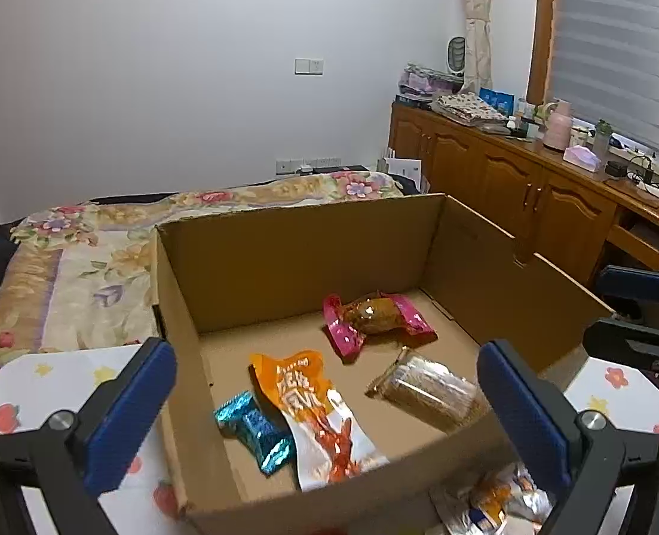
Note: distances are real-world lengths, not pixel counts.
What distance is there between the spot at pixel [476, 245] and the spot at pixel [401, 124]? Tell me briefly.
Best guess: 2.00 m.
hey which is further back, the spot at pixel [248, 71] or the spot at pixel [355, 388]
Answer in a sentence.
The spot at pixel [248, 71] is the more distant one.
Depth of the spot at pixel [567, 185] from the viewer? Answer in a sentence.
That's 1.21 m.
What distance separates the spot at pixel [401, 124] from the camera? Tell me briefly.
2.13 m, roughly.
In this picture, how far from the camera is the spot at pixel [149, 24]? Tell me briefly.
Roughly 1.36 m from the viewpoint.
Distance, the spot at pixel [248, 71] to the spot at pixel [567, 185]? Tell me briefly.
Estimated: 1.64 m.
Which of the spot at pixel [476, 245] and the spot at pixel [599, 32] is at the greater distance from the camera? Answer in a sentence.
It would be the spot at pixel [599, 32].
